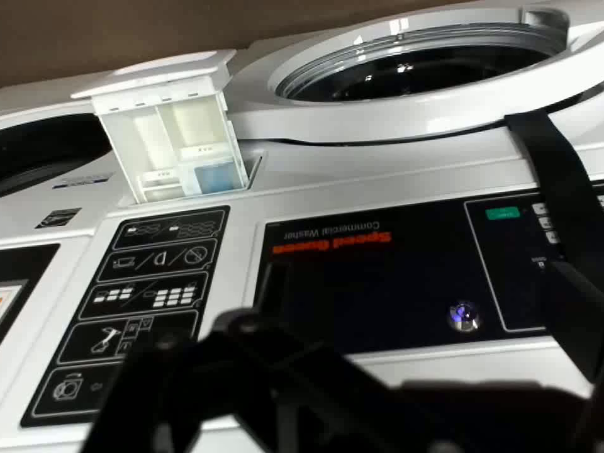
Give a pixel on a black strap, and its distance along the optical axis in centimetres.
Answer: x=557, y=156, 37 centimetres
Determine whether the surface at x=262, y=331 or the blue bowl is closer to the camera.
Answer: No blue bowl in view, so I can't say.
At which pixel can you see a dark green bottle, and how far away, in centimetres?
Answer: This image doesn't seem to have a dark green bottle in it.
